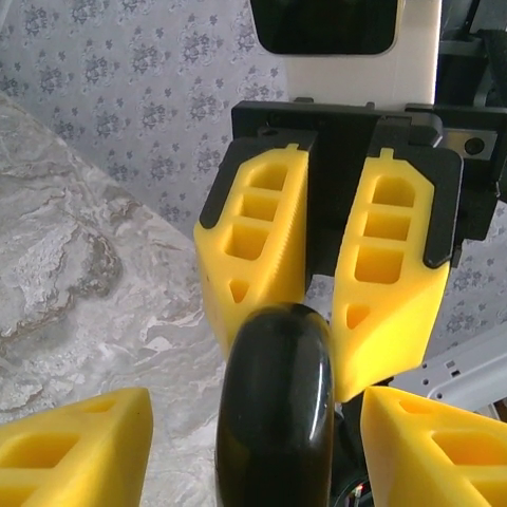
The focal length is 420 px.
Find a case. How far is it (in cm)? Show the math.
Location: (278, 412)
Edges: (220, 405), (334, 405)
Size in pixels = 334 − 220 = 114 px
Actual size ≈ 2.1 cm
Depth = focal length × actual size / size in pixels = 420 × 2.1 / 114 = 7.7 cm
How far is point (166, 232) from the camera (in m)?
0.652
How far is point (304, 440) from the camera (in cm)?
7.1
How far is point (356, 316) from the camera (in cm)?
9.7
